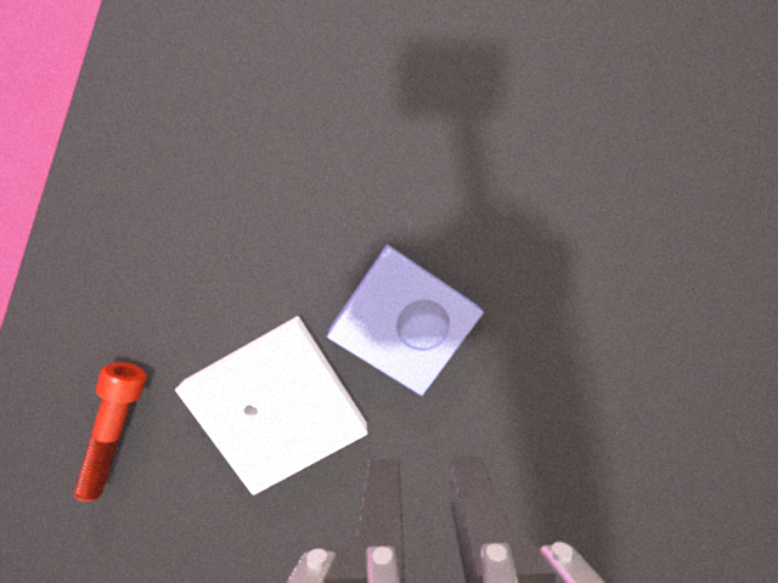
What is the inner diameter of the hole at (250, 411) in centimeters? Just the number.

1.0

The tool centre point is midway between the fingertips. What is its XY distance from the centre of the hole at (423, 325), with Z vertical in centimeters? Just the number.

1.8

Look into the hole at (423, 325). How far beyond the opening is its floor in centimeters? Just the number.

0.4

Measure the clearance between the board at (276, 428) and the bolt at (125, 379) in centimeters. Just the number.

1.9

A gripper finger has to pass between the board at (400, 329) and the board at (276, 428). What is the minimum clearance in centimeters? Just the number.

1.2

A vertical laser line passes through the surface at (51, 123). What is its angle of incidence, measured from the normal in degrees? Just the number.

90

